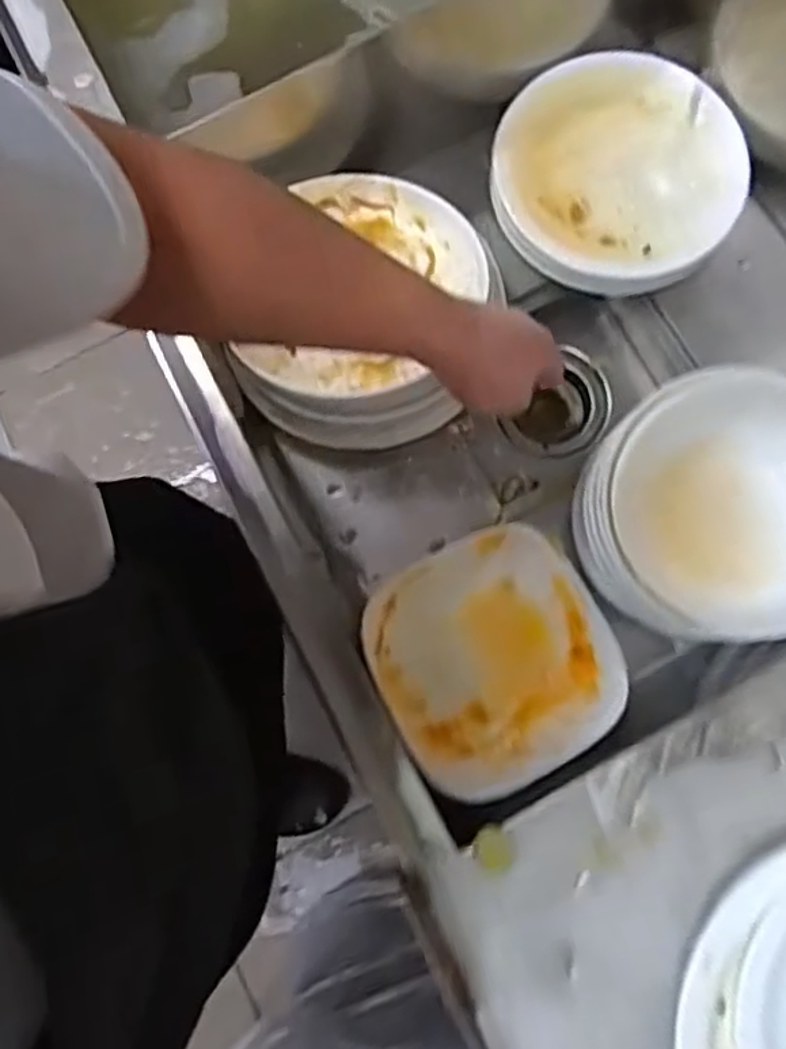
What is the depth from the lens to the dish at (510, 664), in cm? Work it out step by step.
Edge pixels: (429, 553), (549, 777)
True size parallel to the image plane ~ 17.6 cm
Size in pixels = sqrt((549 - 429)**2 + (777 - 553)**2) = 254 px
Focal length ~ 830 px
Depth = focal length * true size / size in pixels = 830 * 17.6 / 254 = 57.5 cm
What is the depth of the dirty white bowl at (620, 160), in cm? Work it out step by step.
Edge pixels: (489, 175), (751, 175)
True size parallel to the image plane ~ 24.9 cm
Size in pixels = 751 - 489 = 262 px
Depth = focal length * true size / size in pixels = 830 * 24.9 / 262 = 78.9 cm
